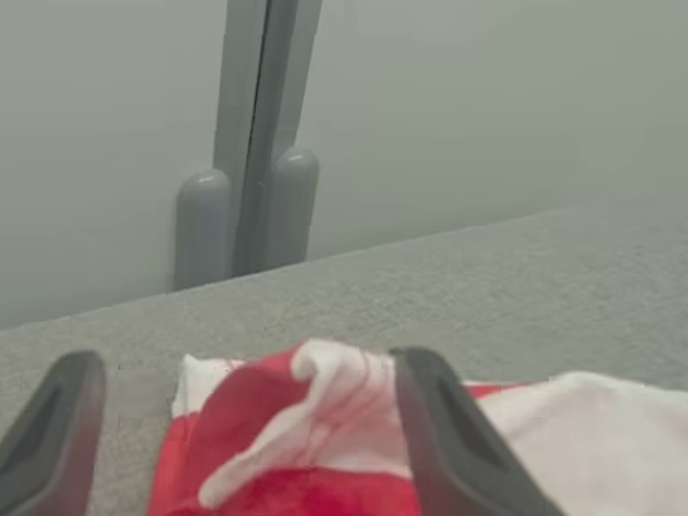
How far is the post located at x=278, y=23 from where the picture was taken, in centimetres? about 48.7 cm
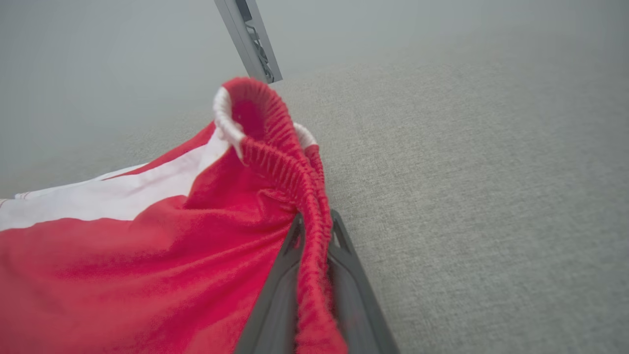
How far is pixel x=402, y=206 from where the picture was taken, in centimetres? about 12.3 cm
